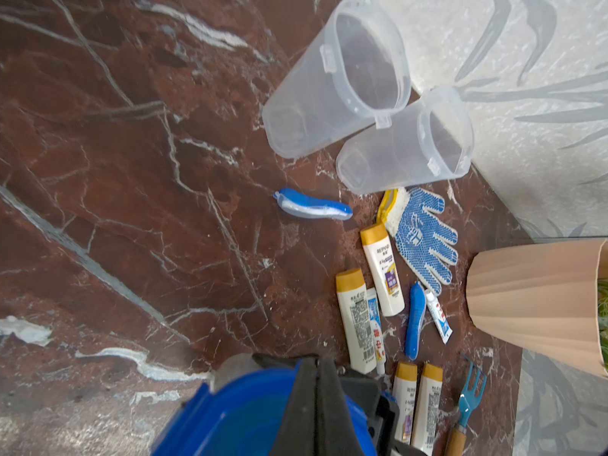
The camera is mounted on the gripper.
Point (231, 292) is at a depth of 0.260 meters.
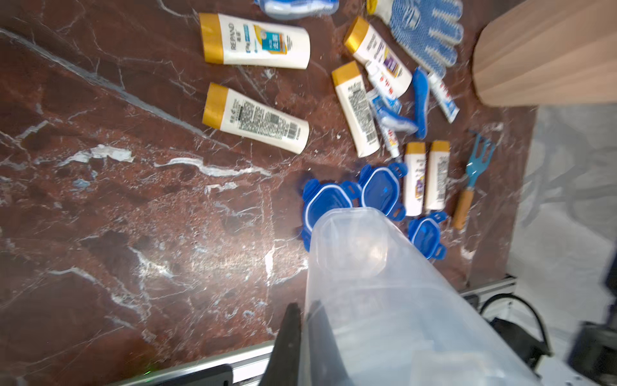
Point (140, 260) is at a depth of 0.233 meters.
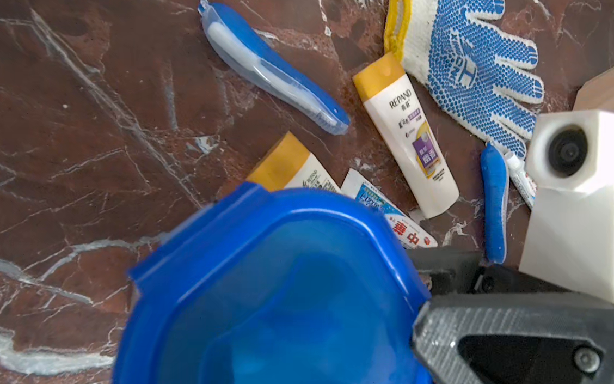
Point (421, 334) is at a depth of 0.099 meters.
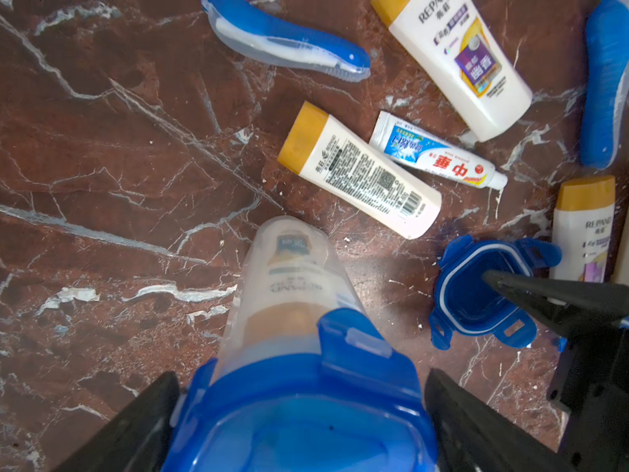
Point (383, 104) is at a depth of 0.195 meters.
